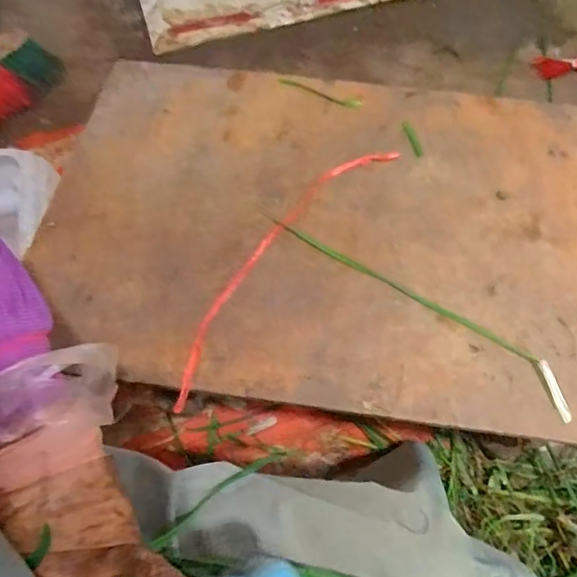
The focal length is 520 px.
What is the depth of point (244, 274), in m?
0.52
